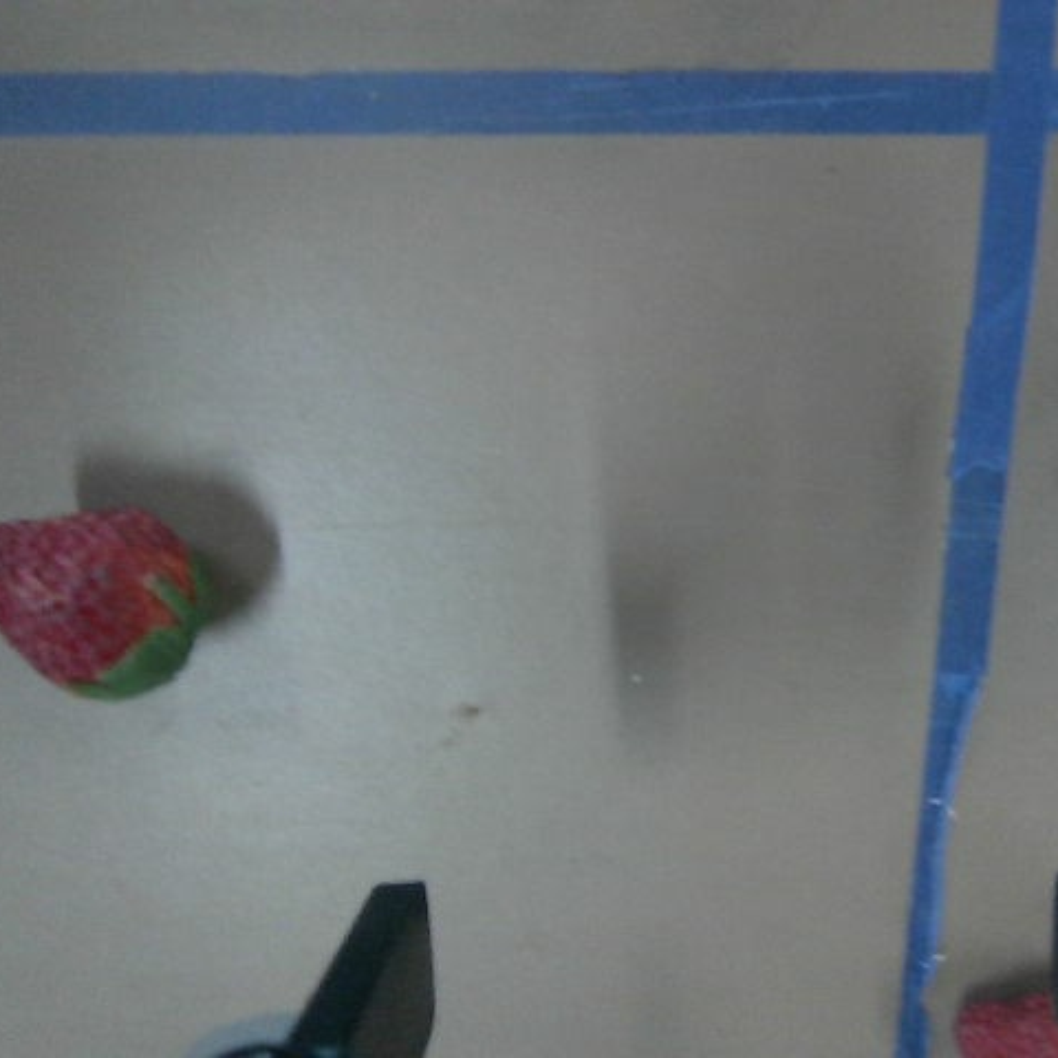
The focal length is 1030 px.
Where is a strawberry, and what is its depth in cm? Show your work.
Location: (93, 594)
Opposite edges: (70, 516), (94, 695)
Apparent size = sqrt((94 - 70)^2 + (695 - 516)^2) = 181 px
Physical size ≈ 3.0 cm
Depth = focal length * physical size / apparent size = 1030 * 3.0 / 181 = 17.1 cm
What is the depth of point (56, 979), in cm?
20.9
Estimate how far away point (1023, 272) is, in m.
0.176
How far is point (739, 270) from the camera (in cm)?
17.6
